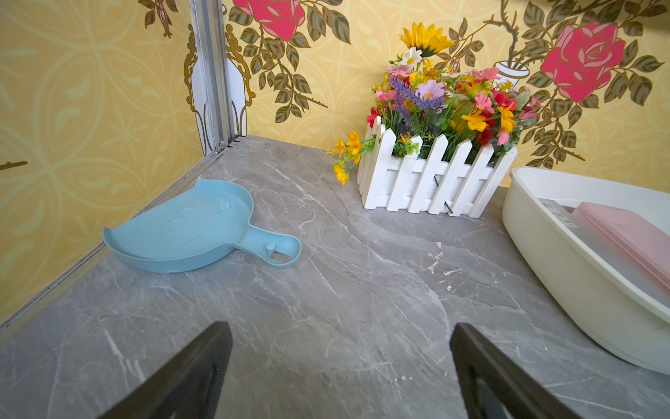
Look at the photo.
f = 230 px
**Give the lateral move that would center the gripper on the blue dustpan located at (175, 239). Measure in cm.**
18.0cm left.

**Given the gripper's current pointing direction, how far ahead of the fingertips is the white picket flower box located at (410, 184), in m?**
Roughly 0.261m.

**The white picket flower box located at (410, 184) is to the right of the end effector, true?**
Yes.

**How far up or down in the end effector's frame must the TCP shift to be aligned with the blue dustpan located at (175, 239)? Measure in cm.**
6.4cm down.

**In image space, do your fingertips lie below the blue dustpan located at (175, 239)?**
Yes.

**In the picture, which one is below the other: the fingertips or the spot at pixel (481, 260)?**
The fingertips.

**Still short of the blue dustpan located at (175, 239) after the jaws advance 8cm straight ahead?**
Yes.

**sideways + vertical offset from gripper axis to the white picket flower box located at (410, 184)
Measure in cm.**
11.0cm right / 4.6cm down.

